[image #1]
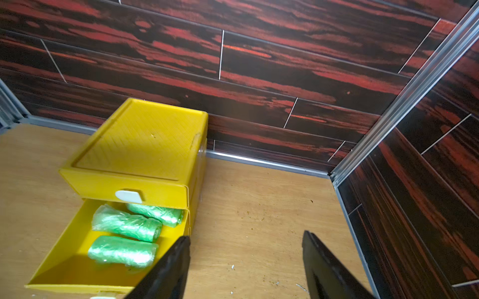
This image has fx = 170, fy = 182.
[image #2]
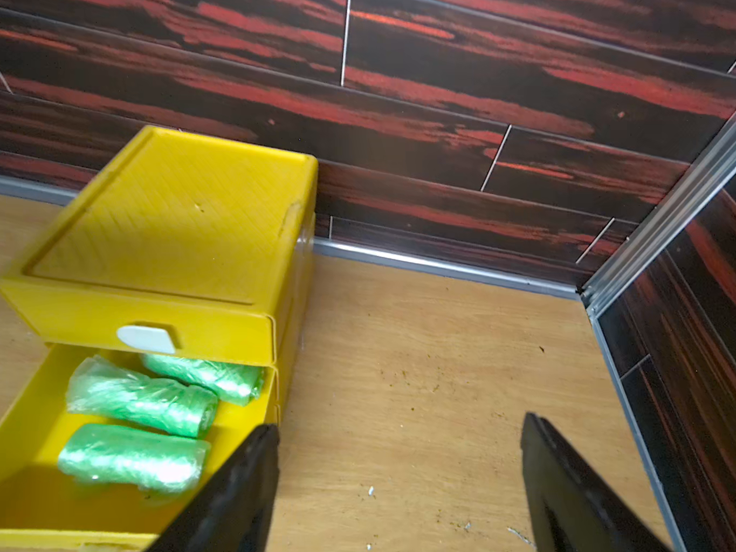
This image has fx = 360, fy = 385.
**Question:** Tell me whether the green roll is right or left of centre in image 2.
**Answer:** left

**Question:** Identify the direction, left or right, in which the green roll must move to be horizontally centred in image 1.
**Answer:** right

